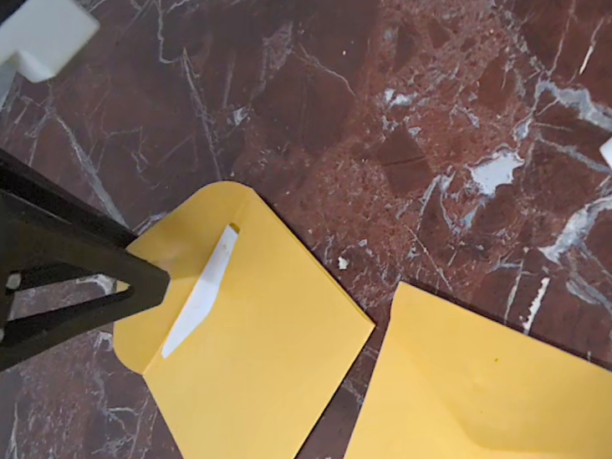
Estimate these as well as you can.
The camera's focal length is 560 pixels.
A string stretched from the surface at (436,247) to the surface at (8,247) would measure 150 mm.
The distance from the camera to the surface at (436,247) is 215 mm.
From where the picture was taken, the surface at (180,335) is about 319 mm away.
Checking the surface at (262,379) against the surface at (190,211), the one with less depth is the surface at (262,379).
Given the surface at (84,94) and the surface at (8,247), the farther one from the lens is the surface at (84,94).
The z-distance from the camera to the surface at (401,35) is 257 mm.
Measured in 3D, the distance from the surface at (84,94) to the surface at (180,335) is 250 mm.
